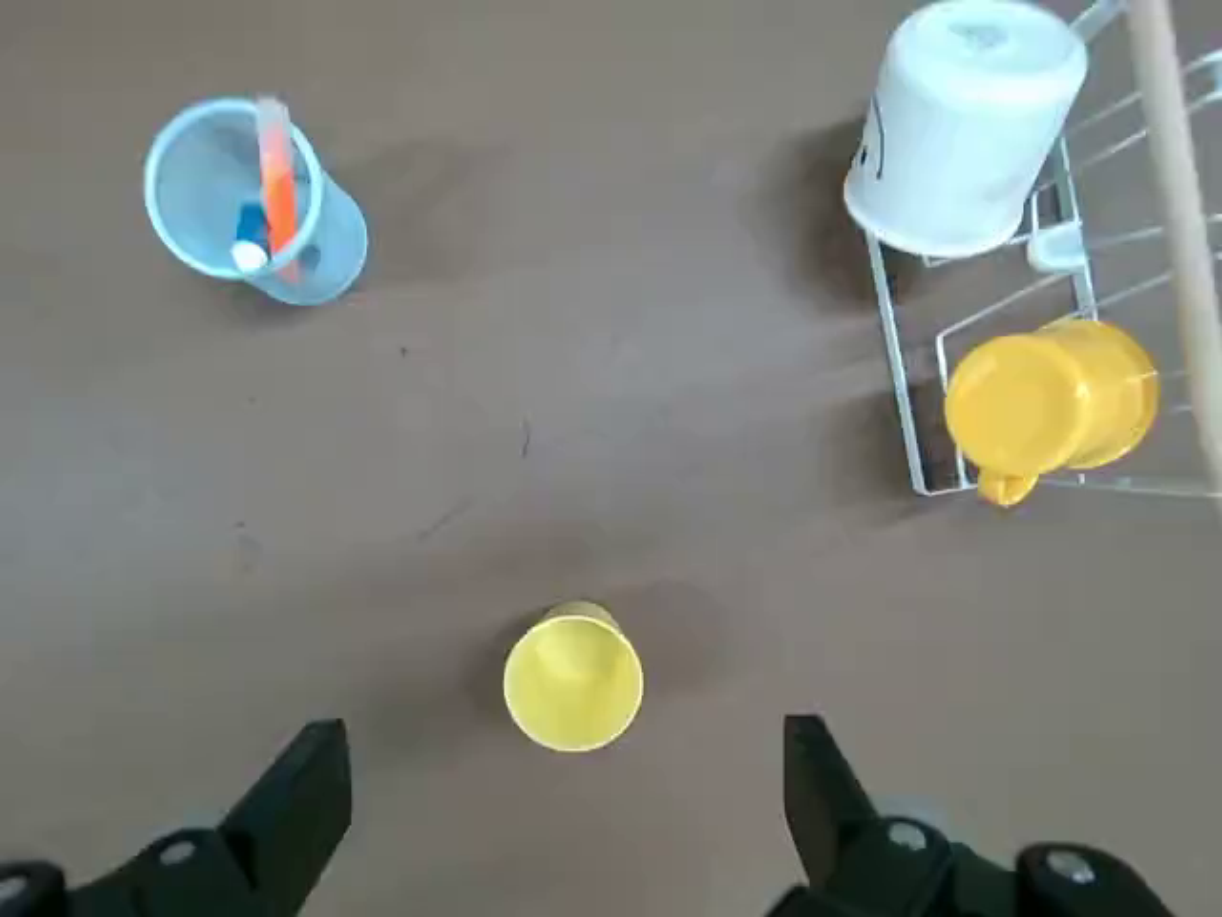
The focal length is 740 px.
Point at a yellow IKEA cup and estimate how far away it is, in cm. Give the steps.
Pixel: (1062, 396)
Edge pixels: (958, 441), (1149, 358)
Apparent size = sqrt((1149 - 958)**2 + (441 - 358)**2) = 208 px
Real size ~ 9.3 cm
Depth = focal length * real size / apparent size = 740 * 9.3 / 208 = 33.1 cm
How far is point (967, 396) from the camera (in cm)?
35.1
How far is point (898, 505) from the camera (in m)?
0.484
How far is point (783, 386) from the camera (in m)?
0.480
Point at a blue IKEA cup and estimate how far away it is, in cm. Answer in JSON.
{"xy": [201, 167], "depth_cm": 39.9}
